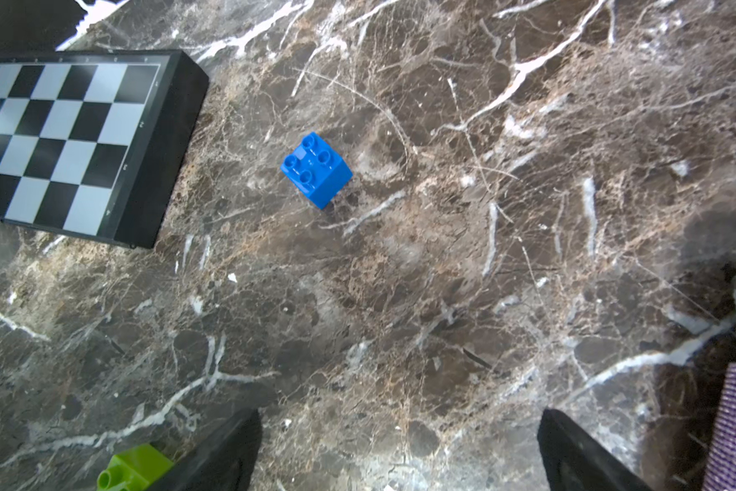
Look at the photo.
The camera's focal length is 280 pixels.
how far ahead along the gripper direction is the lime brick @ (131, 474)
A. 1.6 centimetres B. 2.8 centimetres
B.
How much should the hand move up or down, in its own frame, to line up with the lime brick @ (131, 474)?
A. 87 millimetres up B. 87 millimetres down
B.
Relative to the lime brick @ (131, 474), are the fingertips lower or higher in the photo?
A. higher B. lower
A.
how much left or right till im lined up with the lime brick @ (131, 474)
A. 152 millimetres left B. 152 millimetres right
A.
